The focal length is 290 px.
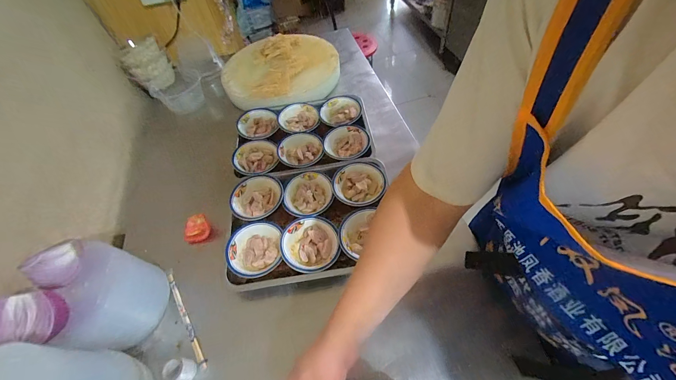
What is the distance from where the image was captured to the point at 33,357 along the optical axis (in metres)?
0.396

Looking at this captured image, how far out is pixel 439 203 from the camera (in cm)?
34.7

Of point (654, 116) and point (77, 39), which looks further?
point (77, 39)

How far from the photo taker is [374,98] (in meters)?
0.931

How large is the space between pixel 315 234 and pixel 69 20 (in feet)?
3.631

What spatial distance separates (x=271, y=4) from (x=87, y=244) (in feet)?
7.611

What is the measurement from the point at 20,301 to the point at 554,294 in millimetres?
698

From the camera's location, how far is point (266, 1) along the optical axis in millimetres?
2195

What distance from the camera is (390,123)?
2.839 ft

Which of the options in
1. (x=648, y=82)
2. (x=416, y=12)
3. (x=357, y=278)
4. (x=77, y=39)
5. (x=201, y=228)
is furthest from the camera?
(x=416, y=12)

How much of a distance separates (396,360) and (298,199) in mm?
390

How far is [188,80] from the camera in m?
1.048

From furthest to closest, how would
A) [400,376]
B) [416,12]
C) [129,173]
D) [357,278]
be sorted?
1. [416,12]
2. [129,173]
3. [400,376]
4. [357,278]

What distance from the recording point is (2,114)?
686mm

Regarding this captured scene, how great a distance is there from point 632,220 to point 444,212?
16.2 centimetres

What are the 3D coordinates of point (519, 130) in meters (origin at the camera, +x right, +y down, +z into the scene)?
(0.147, -0.048, 0.231)

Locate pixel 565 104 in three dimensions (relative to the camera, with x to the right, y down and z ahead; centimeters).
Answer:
(15.2, -5.8, 19.2)

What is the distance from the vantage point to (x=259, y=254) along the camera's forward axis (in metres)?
0.621

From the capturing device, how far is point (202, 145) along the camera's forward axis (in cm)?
102.7

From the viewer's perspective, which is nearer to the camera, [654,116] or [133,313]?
[654,116]

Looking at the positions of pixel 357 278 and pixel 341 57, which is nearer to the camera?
pixel 357 278

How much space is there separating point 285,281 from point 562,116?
20.02 inches

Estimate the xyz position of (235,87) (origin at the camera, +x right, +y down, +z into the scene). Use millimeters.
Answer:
(-324, -324, 902)
